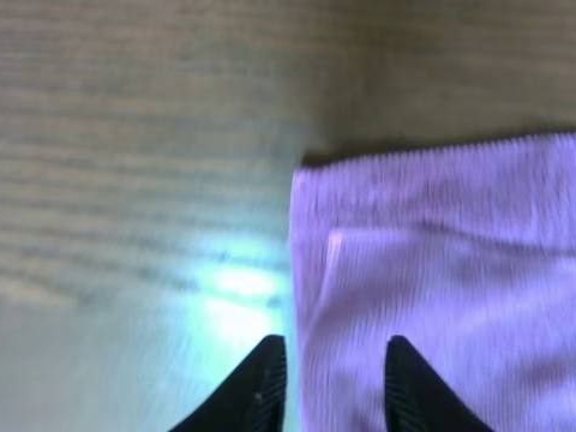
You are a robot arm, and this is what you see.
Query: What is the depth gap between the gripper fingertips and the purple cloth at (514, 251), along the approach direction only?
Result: 0.078 m
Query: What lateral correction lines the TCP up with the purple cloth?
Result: right by 0.082 m
